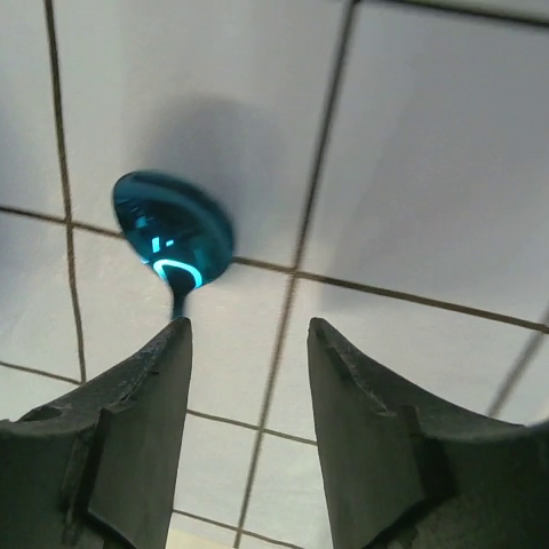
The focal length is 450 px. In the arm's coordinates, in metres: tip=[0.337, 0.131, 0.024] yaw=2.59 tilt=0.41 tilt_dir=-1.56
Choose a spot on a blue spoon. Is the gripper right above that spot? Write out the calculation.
Blue spoon: at (174, 229)
Going straight down, the gripper lands at: (256, 301)
Gap right in the image: about -0.021 m
Gap up in the image: about 0.035 m
Image right, in the arm's axes = (cos(yaw), sin(yaw)) = (cos(2.59), sin(2.59)) = (-0.852, 0.524)
Image up, in the arm's axes = (-sin(yaw), cos(yaw)) = (-0.524, -0.852)
Move = gap right * image right + gap up * image up = -0.021 * (-0.852, 0.524) + 0.035 * (-0.524, -0.852) = (0.000, -0.041) m
New position = tip + move = (0.337, 0.131) + (0.000, -0.041) = (0.337, 0.090) m
Length of the move = sqrt(0.000^2 + (-0.041)^2) = 0.041 m
Lined up (within 0.02 m)? 0.041 >= 0.02, so no
